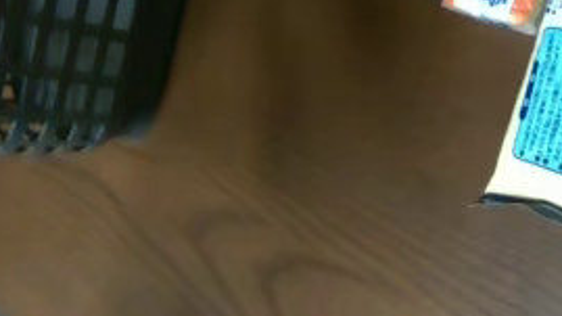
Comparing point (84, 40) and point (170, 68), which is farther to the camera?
point (170, 68)

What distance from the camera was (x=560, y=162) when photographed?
10.43 inches

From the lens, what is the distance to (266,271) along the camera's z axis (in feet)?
1.521

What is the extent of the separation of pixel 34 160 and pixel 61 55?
0.996 feet

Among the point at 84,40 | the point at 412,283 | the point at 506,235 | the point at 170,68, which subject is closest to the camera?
the point at 506,235

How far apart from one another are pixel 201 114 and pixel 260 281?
146mm

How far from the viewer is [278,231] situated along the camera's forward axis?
45.7 cm

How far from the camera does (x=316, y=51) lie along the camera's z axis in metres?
0.442

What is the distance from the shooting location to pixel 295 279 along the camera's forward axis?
440 mm

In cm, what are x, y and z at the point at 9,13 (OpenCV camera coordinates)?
(-17.6, -9.5, 48.2)

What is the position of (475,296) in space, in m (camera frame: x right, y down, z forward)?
(0.099, 0.070, 0.333)

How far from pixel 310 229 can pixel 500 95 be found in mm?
157

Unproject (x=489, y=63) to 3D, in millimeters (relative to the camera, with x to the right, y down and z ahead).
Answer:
(108, -48, 337)

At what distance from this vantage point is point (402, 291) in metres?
0.370

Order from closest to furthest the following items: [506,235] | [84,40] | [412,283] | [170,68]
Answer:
[506,235] < [412,283] < [84,40] < [170,68]

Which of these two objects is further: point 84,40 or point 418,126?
point 84,40

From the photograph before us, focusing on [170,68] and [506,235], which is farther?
[170,68]

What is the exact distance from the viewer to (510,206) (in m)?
0.320

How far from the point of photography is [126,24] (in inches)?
21.22

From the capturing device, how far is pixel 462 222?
1.122ft

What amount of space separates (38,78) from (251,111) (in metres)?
0.152

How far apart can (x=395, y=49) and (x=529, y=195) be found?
14.0cm

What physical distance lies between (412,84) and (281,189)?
126 mm
